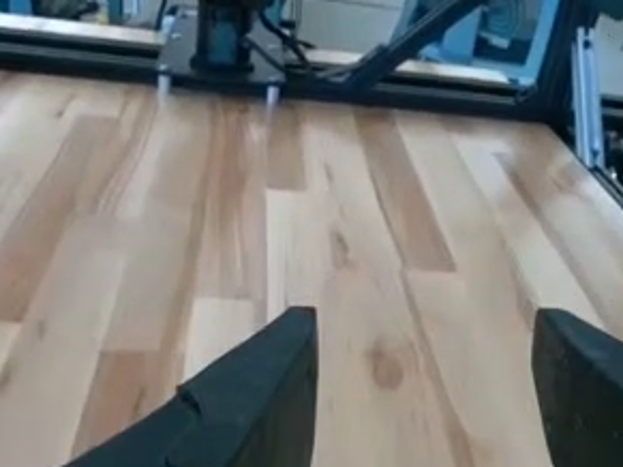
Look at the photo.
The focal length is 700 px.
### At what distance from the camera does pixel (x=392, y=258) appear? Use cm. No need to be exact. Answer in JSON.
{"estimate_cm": 49}

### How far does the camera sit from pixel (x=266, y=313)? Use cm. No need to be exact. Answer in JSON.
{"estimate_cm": 42}

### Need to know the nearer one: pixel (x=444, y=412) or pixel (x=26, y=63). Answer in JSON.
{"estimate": "pixel (x=444, y=412)"}

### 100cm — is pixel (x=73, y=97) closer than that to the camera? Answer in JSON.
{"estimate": true}

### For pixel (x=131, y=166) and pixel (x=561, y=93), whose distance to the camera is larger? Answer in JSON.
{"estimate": "pixel (x=561, y=93)"}

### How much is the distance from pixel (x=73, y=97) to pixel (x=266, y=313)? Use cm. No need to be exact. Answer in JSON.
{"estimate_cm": 35}

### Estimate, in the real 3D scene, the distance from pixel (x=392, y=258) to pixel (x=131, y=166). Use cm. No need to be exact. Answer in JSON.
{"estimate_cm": 22}

